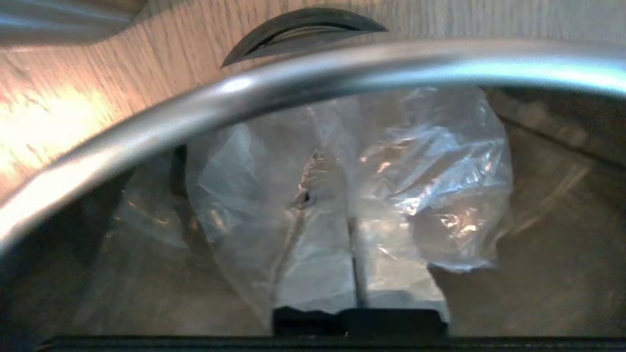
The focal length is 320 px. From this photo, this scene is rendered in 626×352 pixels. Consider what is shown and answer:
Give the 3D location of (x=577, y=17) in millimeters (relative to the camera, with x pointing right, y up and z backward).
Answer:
(280, 171, -331)

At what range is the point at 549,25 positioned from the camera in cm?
33.1

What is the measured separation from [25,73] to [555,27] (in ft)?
1.824

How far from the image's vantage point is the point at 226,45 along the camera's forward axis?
0.322 m

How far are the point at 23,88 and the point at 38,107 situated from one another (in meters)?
0.021

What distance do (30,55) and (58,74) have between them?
0.028 meters

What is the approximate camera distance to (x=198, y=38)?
1.039 feet

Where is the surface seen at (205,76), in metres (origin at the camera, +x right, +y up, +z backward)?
(-0.115, 0.108, -0.331)

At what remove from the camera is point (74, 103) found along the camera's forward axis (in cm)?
33.4

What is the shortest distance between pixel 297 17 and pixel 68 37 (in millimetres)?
228

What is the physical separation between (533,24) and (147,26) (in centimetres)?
39.7

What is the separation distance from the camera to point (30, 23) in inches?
11.87

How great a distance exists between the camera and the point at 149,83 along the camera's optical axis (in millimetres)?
330

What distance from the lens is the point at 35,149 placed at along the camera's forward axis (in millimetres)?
351

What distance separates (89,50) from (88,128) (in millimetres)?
84

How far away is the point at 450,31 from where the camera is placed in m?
0.319

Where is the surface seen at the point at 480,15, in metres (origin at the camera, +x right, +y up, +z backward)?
(0.171, 0.167, -0.319)

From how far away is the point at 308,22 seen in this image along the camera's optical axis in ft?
0.997
